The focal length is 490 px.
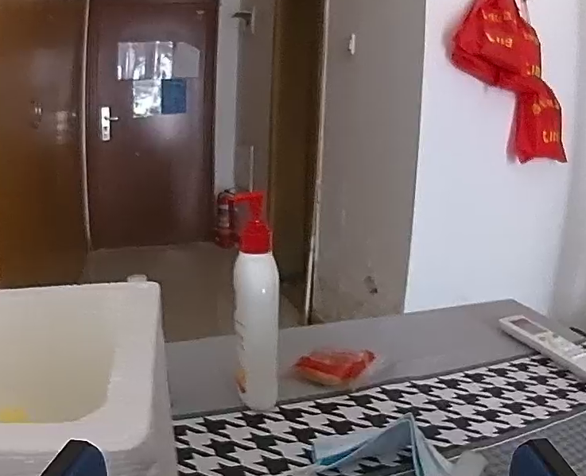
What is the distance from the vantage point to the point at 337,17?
1.98m

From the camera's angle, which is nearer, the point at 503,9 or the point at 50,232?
the point at 503,9

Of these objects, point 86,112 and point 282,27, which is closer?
point 282,27

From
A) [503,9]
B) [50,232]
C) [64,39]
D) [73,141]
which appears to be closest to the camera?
[503,9]

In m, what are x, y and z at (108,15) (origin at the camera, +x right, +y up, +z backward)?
(-1.427, 1.772, -3.360)

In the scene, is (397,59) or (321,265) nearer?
(397,59)

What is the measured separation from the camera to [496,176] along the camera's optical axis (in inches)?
62.17

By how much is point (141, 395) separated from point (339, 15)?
2078 mm

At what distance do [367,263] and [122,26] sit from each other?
286.8cm

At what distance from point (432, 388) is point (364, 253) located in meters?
1.39

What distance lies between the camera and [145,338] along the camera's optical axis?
225mm

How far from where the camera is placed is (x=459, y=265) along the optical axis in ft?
5.30

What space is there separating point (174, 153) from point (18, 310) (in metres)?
3.67

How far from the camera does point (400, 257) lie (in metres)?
1.60

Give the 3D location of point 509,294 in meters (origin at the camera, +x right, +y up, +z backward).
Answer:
(0.819, -0.199, -1.722)

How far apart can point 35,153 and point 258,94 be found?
67.71 inches

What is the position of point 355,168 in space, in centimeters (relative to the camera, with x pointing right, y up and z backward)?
(24.2, 27.7, -190.8)

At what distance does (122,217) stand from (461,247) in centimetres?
290.4

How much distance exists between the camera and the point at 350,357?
494mm

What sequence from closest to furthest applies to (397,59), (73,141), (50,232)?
(397,59) → (50,232) → (73,141)

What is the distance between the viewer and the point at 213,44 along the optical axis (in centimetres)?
367.5

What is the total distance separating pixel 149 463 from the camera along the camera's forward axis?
15.3cm

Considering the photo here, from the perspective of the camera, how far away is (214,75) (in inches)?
147.49
